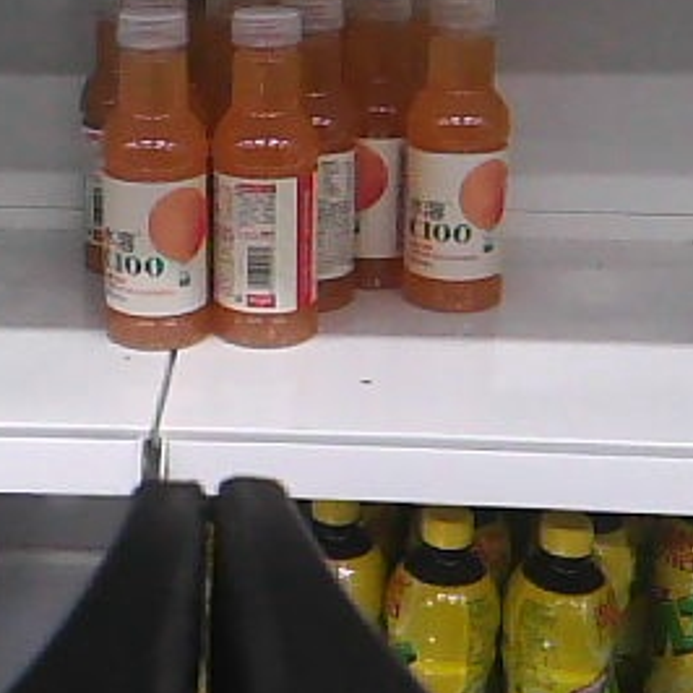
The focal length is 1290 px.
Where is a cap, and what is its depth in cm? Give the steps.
Pixel: (256, 24)
Edges: (233, 27), (300, 27)
Size in the image = 300 - 233 = 67 px
Real size ≈ 3.8 cm
Depth = focal length * real size / size in the image = 1290 * 3.8 / 67 = 73.2 cm
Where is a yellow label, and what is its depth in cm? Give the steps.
Pixel: (558, 642)
Edges: (508, 685), (602, 692)
Size in the image = sqrt((602 - 508)^2 + (692 - 685)^2) = 94 px
Real size ≈ 5.3 cm
Depth = focal length * real size / size in the image = 1290 * 5.3 / 94 = 72.7 cm
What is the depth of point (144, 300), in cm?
75.7
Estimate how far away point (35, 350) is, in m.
0.767
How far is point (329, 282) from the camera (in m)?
0.815
